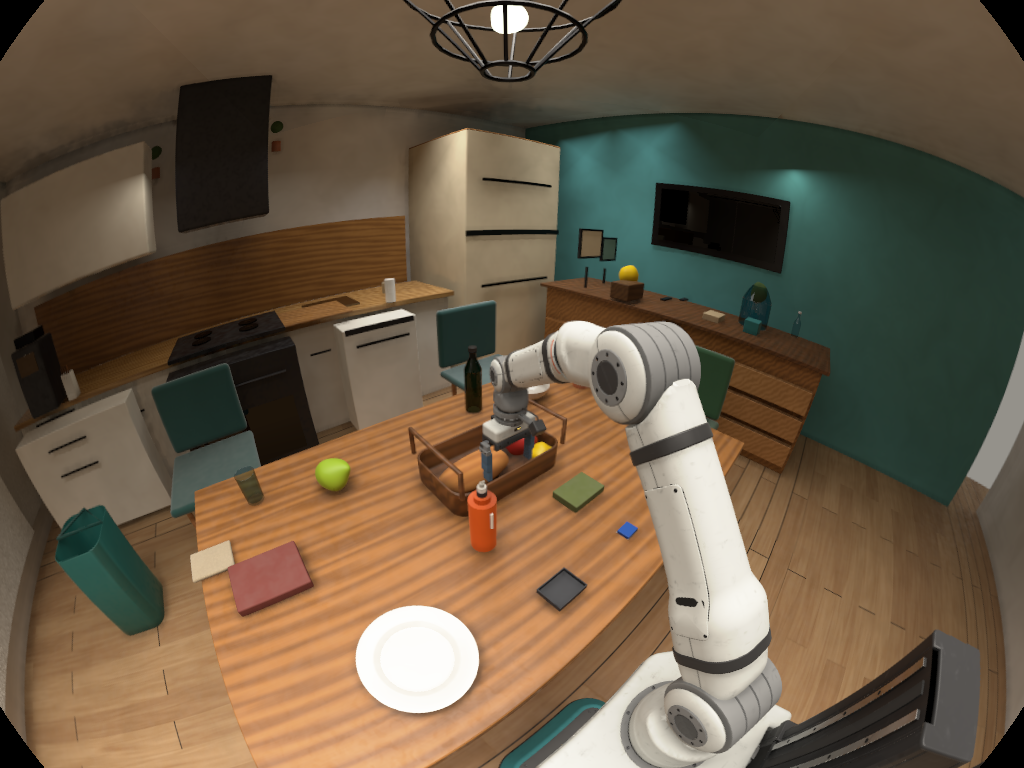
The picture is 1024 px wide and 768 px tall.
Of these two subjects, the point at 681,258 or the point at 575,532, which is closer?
the point at 575,532

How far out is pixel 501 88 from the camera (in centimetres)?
248.5

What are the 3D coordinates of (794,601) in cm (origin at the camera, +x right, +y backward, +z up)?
(146.8, -125.0, -113.0)

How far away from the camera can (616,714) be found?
1.189ft

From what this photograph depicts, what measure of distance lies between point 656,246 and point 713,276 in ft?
2.196

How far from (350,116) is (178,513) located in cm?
349.3

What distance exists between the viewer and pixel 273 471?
1079 mm

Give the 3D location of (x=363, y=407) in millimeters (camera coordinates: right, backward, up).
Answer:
(-1064, -2464, -168)

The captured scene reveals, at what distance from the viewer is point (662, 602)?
1406 millimetres

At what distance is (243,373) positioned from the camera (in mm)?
1779

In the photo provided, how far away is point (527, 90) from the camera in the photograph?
2.523 meters

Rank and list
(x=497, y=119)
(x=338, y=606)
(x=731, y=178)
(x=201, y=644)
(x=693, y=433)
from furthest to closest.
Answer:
1. (x=497, y=119)
2. (x=731, y=178)
3. (x=201, y=644)
4. (x=338, y=606)
5. (x=693, y=433)

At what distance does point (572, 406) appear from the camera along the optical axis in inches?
61.86

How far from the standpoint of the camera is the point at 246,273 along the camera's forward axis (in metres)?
2.294

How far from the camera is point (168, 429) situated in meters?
1.386

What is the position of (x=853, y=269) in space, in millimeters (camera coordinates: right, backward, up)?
(2766, -1925, 927)

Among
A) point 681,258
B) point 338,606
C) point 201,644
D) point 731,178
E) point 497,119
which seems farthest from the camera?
point 497,119

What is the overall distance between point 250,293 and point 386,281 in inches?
47.93

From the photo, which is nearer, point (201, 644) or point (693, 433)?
point (693, 433)

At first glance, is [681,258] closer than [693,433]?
No

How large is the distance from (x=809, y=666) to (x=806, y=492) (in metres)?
1.417

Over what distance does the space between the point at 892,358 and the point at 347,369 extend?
426.4 centimetres

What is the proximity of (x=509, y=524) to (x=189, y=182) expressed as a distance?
2779mm
